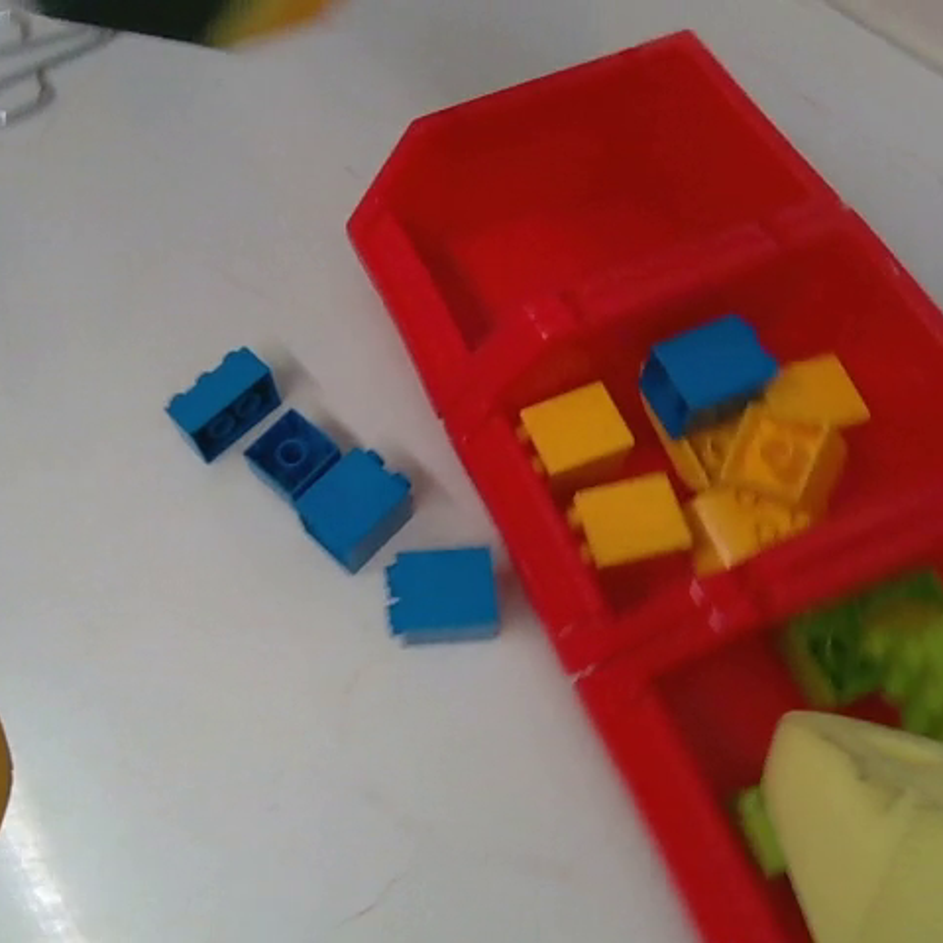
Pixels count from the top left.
Vertical offset of the green lego at (751,810) w.r.t. gripper axis, tool frame. Use m. A rough figure will do. down by 0.15 metres
How far must the end effector travel sideways and vertically to aim directly at the red tray at (560,221) in m? A rough figure will do. right by 0.09 metres, up by 0.01 metres
The orange-yellow brick at (786,460), left of the hand or right of it? right
tool tip to the yellow lego at (629,519), distance please
Use m. A rough figure will do. 0.23 metres
Would moving the gripper 0.045 metres in its pointing direction leave it still before the green lego at (751,810)? yes
How far left/right must the TCP travel to sit in line with the green lego at (751,810) in m? A rough figure will do. right by 0.12 metres
